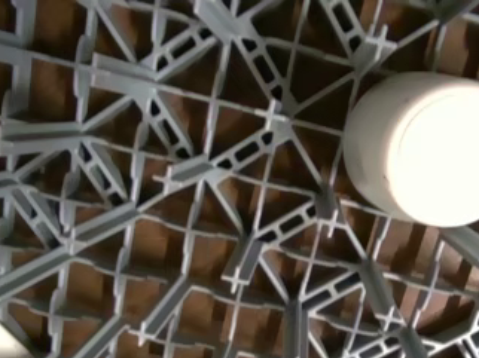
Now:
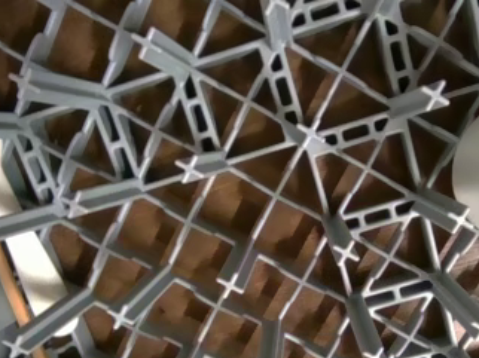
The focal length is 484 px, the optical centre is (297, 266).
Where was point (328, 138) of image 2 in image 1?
[222, 164]
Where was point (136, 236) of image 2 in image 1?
[88, 294]
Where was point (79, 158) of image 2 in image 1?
[7, 240]
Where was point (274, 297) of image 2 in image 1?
[224, 320]
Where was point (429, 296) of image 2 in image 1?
[362, 286]
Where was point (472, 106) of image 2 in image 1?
[351, 94]
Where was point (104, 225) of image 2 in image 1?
[49, 293]
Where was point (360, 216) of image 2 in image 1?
[275, 227]
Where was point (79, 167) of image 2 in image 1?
[9, 248]
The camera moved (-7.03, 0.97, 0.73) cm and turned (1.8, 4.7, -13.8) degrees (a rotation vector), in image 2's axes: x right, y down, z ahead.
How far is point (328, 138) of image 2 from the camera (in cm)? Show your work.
In image 1: (222, 164)
Lens distortion: small
Without the rotation = (222, 164) rotated by (-1.8, -4.7, 13.8) degrees = (207, 159)
Parallax in x = 207 - 328 = -121 px
Pixels from centre = 207 - 297 = -90 px
Depth = (focal length * move right - pixels from centre * move ahead) / parallax = (484 * (-7.03) - (-90) * 0.73) / (-121) = (-3402.52 - (-65.7)) / (-121) = -3336.82 / (-121) = 27.6 cm
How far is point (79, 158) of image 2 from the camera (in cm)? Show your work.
In image 1: (7, 240)
Lens distortion: small
Without the rotation = (7, 240) rotated by (-1.8, -4.7, 13.8) degrees = (-35, 177)
Parallax in x = -35 - 79 = -114 px
Pixels from centre = -35 - 297 = -332 px
Depth = (focal length * move right - pixels from centre * move ahead) / parallax = (484 * (-7.03) - (-332) * 0.73) / (-114) = (-3402.52 - (-242.36)) / (-114) = -3160.16 / (-114) = 27.7 cm
